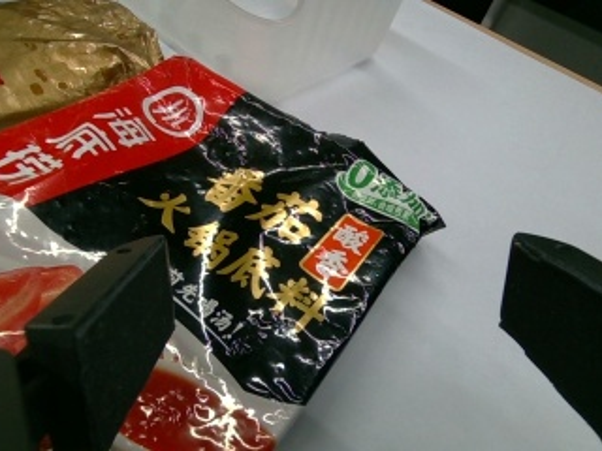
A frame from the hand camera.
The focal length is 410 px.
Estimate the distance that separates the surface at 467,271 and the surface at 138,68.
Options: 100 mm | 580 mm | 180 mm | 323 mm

180 mm

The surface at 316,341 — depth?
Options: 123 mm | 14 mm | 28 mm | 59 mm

123 mm

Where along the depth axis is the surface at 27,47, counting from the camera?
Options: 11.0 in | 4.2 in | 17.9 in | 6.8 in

6.8 in

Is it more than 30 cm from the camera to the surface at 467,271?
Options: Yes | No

No

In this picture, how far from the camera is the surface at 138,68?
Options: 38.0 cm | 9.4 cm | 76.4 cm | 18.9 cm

18.9 cm

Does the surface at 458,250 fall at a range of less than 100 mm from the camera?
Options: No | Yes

No

